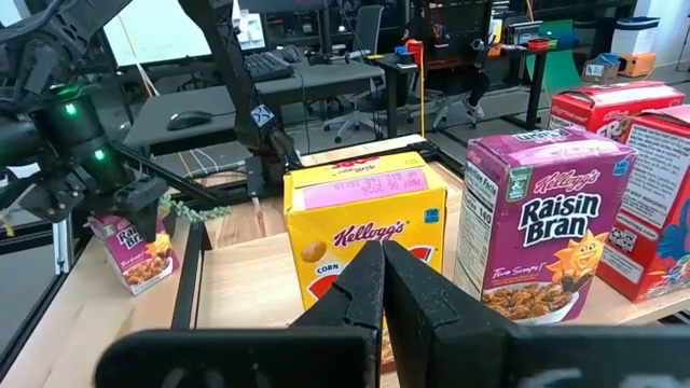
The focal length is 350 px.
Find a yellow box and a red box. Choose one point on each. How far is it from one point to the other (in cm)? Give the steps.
Yellow box: at (372, 198), depth ≈ 15.3 cm
Red box: at (645, 258), depth ≈ 22.1 cm
Difference in the image plane ≈ 18.2 cm
Depth difference = 22.1 - 15.3 = 6.8 cm
Distance = √(difference in the image plane² + depth difference²) = √(18.2² + 6.8²) = 19.4 cm
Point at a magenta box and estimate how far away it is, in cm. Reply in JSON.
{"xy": [544, 176], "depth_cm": 17.4}
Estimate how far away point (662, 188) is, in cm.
20.3
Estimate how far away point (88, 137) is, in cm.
41.2
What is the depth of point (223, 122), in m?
1.03
